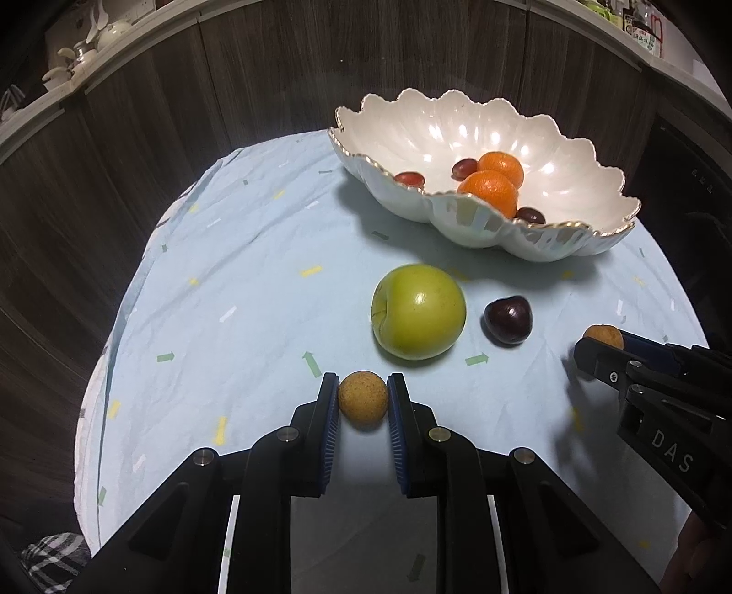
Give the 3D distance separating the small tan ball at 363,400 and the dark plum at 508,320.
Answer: around 91 mm
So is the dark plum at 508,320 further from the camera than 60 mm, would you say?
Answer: yes
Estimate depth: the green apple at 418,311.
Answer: around 121 mm
